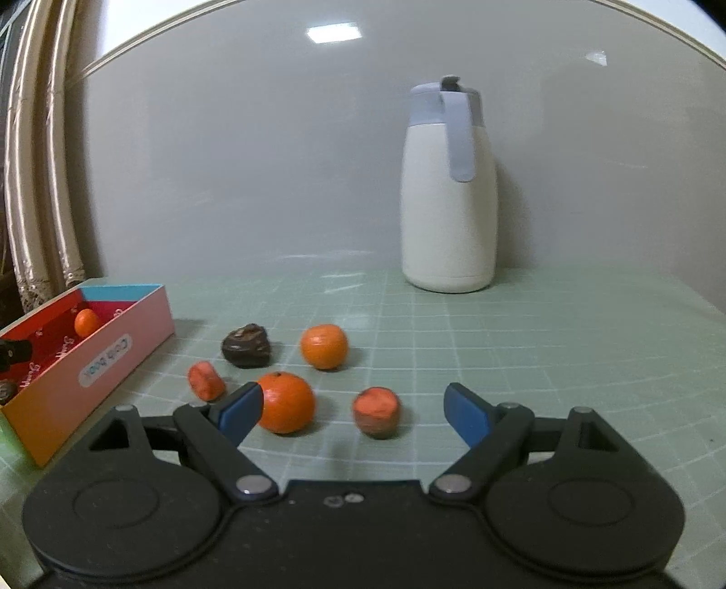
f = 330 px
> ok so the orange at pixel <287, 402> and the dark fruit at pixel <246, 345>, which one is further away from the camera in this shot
dark fruit
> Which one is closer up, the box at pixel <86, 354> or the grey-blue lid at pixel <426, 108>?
box
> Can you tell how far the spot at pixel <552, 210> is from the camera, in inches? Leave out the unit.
17.9
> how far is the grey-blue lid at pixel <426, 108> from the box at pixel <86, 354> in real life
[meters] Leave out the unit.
0.424
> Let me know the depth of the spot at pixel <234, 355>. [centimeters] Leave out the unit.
27.3
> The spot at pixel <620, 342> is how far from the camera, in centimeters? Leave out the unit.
26.5
